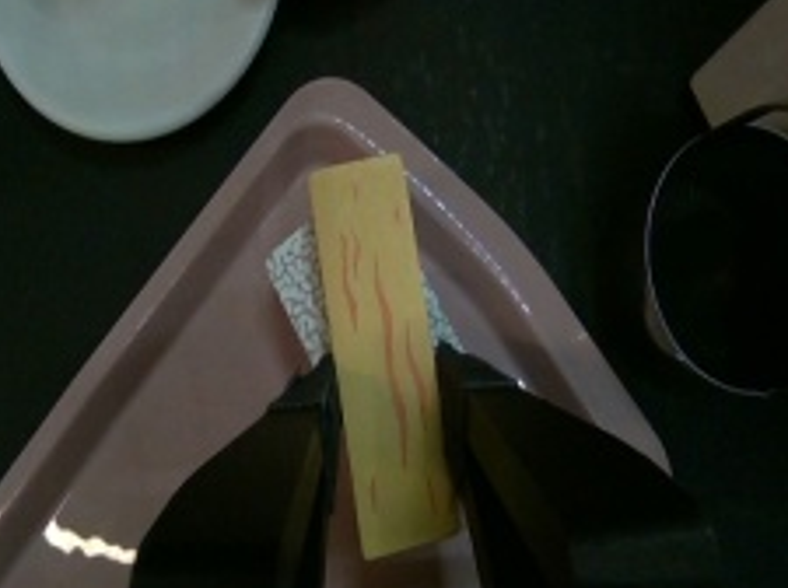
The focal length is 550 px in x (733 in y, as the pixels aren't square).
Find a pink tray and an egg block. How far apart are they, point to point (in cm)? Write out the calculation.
Pink tray: at (127, 397), depth ≈ 16.9 cm
Egg block: at (376, 327), depth ≈ 13.8 cm
Offset across the image ≈ 7.8 cm
Depth offset = 16.9 - 13.8 = 3.1 cm
Straight-line distance = √(offset across the image² + depth offset²) = √(7.8² + 3.1²) = 8.4 cm
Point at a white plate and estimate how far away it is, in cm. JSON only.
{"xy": [113, 29], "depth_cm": 18.0}
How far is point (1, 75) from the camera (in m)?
0.184
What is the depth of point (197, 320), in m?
0.174
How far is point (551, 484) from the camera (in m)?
0.084
